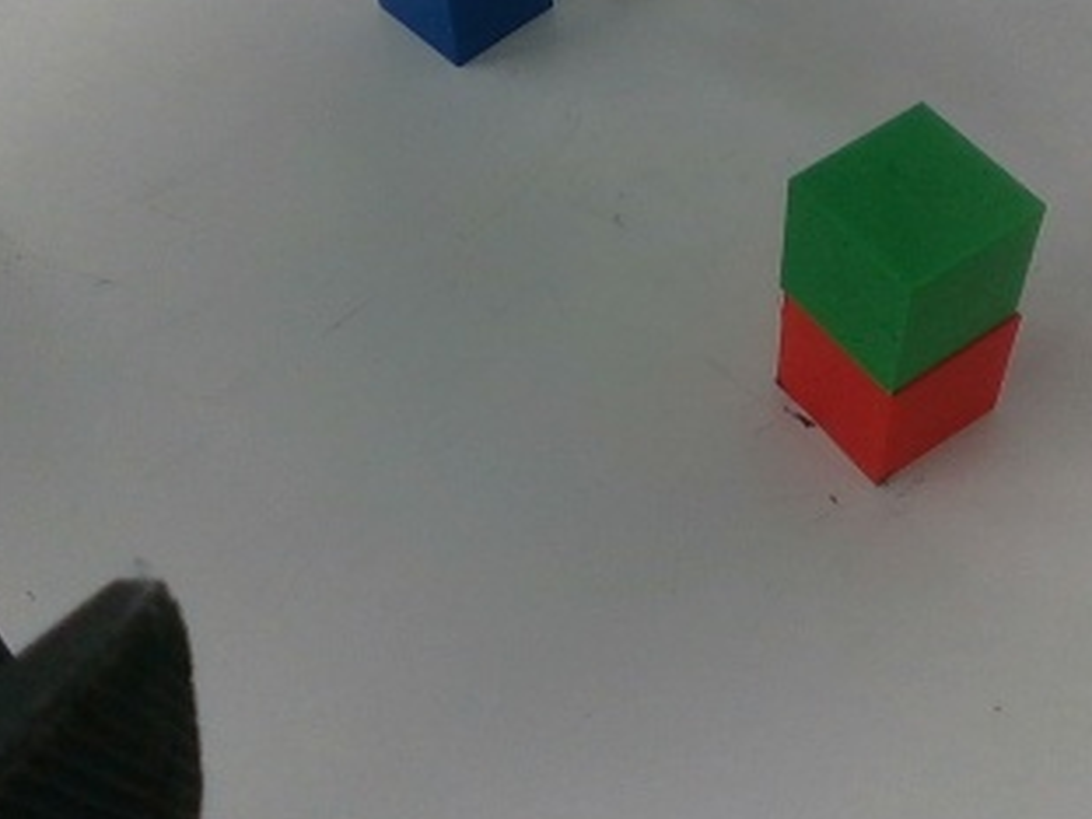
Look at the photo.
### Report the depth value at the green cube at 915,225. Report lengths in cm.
Maybe 42.3 cm.

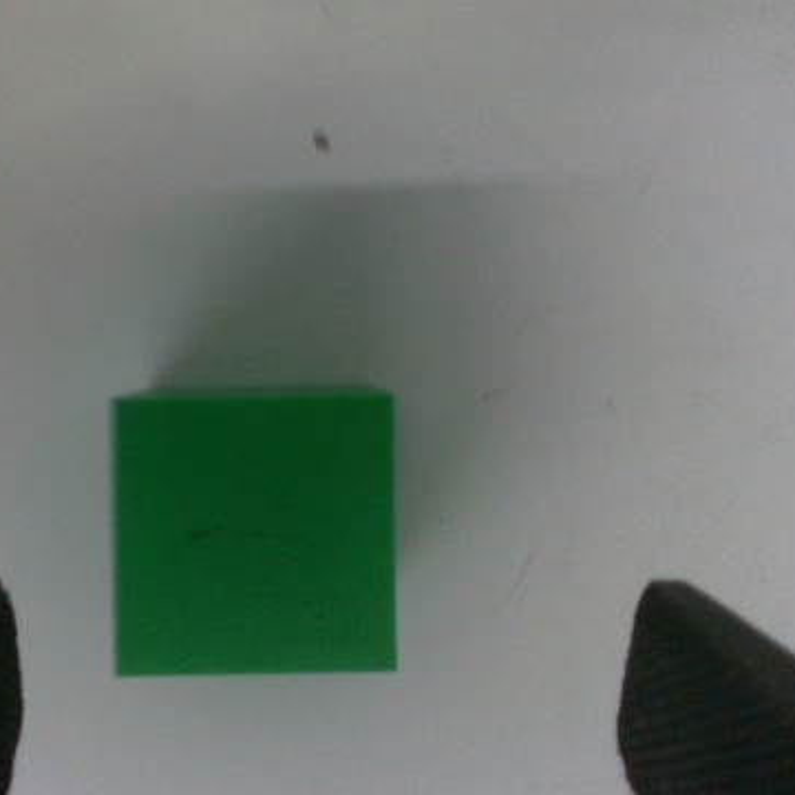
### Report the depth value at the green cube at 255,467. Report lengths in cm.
Maybe 17.1 cm.

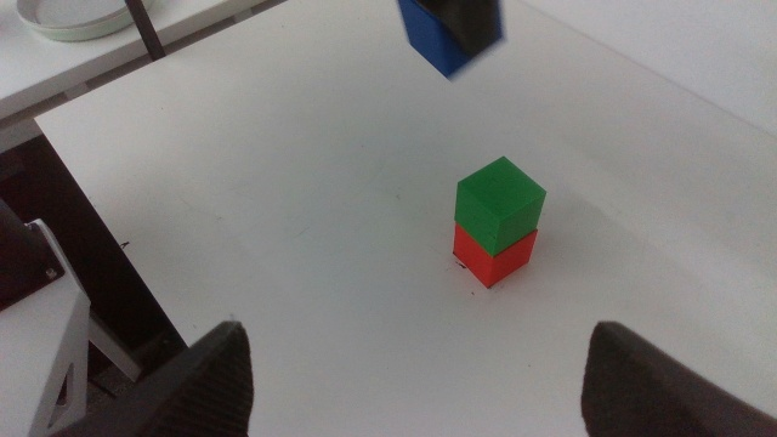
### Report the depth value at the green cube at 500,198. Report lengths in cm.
Maybe 42.3 cm.

